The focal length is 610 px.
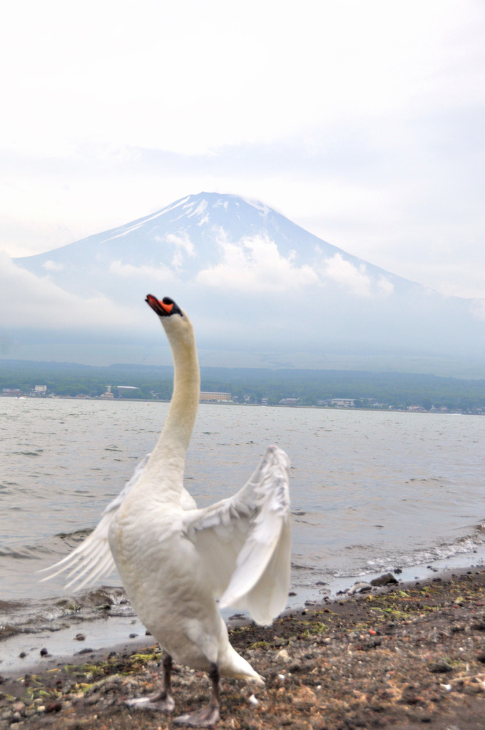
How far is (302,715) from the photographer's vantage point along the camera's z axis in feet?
14.5

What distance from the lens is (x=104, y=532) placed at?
19.2 ft

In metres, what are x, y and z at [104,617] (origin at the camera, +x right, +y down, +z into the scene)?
(-1.85, 3.38, 8.11)

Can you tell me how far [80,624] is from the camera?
7.84 meters

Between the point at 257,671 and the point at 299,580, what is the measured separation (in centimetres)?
471

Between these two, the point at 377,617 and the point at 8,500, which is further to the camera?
the point at 8,500

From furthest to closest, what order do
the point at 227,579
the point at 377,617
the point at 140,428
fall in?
1. the point at 140,428
2. the point at 377,617
3. the point at 227,579

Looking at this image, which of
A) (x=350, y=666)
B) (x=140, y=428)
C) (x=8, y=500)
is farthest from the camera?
(x=140, y=428)

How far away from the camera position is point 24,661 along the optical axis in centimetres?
645

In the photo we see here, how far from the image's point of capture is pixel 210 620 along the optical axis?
452 cm

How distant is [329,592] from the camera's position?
9.35 m

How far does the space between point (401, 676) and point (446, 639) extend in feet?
4.26

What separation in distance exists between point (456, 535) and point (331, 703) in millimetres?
10709

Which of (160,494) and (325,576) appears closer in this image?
(160,494)

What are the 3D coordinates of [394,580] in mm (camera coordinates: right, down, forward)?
(2462, 3505, 9852)

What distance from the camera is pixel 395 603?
844 cm

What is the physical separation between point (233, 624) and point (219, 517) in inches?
163

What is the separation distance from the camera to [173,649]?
4574 millimetres

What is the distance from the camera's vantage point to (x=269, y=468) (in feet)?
13.3

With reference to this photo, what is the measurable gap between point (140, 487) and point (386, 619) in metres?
4.32

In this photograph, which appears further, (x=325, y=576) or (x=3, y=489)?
(x=3, y=489)

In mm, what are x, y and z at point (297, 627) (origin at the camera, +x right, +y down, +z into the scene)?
(665, 3161, 7293)

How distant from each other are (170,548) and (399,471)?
23.1 meters
